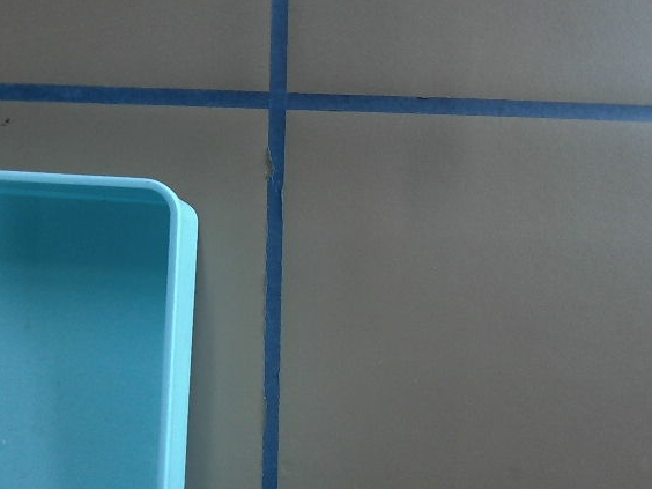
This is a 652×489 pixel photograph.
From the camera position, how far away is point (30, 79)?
315mm

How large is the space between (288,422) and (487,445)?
0.129m

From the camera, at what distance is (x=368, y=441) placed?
34.1cm

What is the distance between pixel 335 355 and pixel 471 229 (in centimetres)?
11.6

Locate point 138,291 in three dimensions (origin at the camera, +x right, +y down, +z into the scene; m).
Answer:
(-0.114, 0.029, 0.324)

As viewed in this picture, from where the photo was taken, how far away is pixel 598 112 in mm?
338

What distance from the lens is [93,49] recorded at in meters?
0.317

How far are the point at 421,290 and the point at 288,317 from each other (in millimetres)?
85

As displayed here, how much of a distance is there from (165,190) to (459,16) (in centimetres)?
20.9

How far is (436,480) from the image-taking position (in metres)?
0.346

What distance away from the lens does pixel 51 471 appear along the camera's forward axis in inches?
12.82

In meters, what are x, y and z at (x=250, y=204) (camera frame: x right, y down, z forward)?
(-0.047, -0.025, 0.328)

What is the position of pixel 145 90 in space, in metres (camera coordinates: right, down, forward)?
(-0.109, -0.092, 0.320)

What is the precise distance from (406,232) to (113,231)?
0.179 m

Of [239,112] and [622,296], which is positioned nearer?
[239,112]

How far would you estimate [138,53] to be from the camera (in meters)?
0.319

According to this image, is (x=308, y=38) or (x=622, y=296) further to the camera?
(x=622, y=296)

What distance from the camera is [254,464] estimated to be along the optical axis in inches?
13.29

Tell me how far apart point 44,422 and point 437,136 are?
29.8cm

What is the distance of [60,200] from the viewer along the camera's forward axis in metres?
0.318

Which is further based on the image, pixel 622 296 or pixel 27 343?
pixel 622 296
